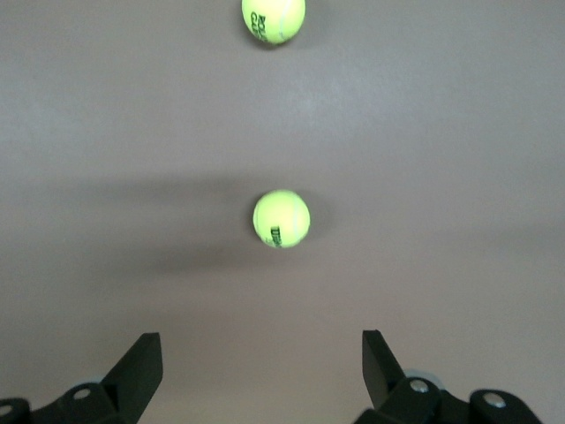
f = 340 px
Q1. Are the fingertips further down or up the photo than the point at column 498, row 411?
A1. up

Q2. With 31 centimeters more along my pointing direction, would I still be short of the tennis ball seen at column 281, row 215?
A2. no

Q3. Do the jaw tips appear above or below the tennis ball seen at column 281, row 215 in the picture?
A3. below

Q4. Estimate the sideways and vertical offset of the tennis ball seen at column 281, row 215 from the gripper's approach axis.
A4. 0.9 centimeters to the right, then 3.1 centimeters up

